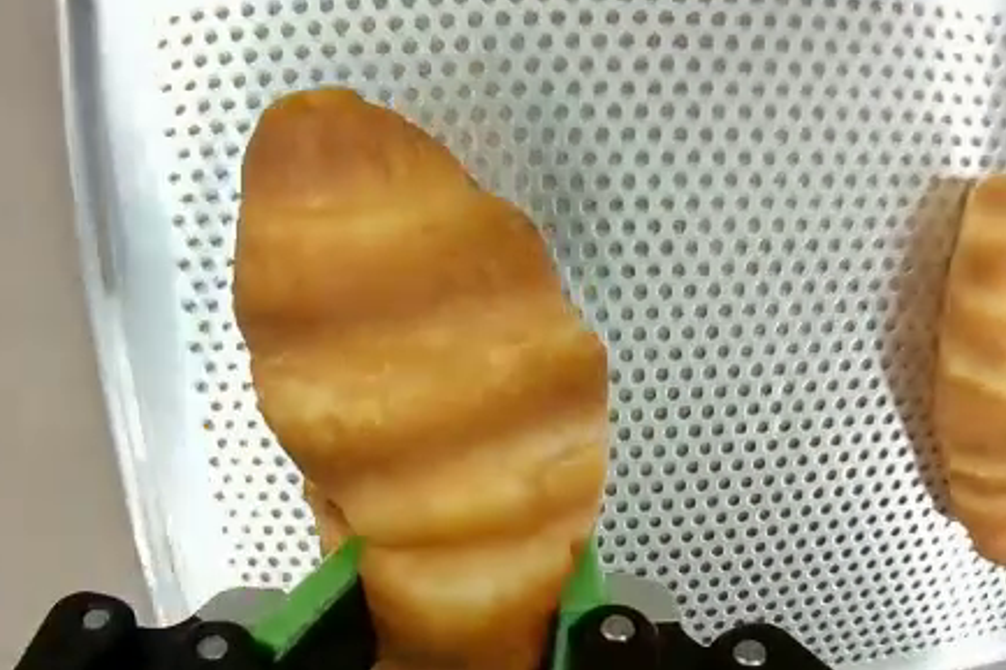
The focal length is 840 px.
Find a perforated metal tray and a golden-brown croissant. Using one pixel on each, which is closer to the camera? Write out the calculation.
Perforated metal tray: at (701, 68), depth ≈ 24.0 cm
Golden-brown croissant: at (423, 392), depth ≈ 10.8 cm
Depths: 10.8 < 24.0
Answer: golden-brown croissant
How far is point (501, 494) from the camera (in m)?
0.111
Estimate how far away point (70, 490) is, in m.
0.287
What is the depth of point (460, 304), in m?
0.110
